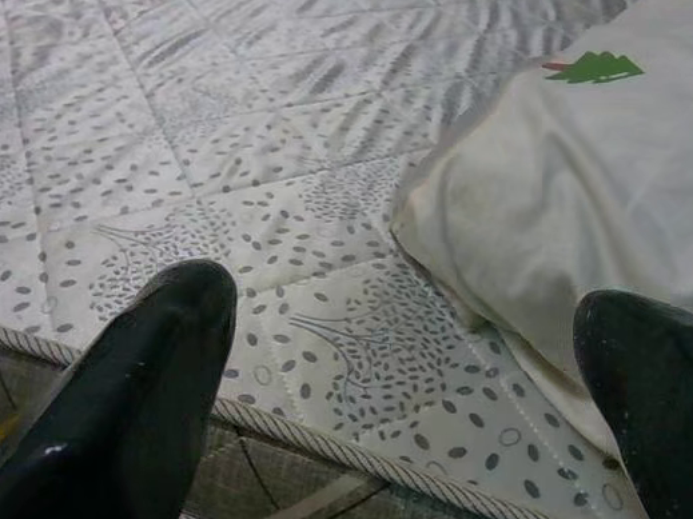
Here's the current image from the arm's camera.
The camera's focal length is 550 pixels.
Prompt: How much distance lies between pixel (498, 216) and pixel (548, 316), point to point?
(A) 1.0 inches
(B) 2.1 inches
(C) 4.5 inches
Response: (B) 2.1 inches

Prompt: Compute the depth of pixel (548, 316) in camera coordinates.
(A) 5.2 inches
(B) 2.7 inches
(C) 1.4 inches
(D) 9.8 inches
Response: (D) 9.8 inches

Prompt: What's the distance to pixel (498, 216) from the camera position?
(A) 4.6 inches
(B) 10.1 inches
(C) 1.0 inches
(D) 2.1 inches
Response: (B) 10.1 inches

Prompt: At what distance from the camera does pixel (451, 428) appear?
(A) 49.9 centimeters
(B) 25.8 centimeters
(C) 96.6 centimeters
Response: (B) 25.8 centimeters

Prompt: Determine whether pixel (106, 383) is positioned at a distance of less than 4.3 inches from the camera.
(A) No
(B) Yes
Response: (B) Yes

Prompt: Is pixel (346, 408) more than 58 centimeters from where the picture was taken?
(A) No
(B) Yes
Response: (A) No

